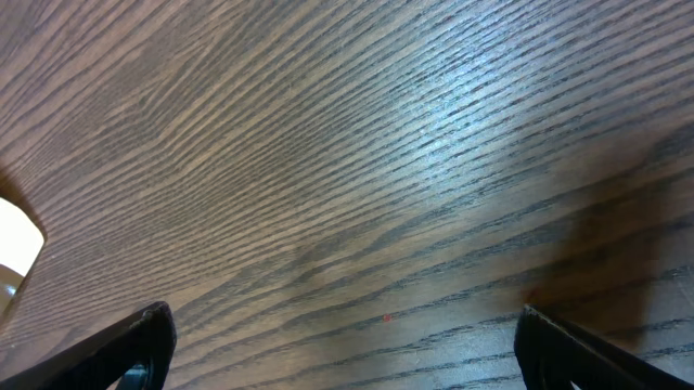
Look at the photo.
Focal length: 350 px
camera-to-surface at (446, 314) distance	11.5 centimeters.
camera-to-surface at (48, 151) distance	20.3 centimeters.
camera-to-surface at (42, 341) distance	24.1 centimeters.
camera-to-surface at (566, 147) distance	9.4 centimeters.
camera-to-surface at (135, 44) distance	15.9 centimeters.
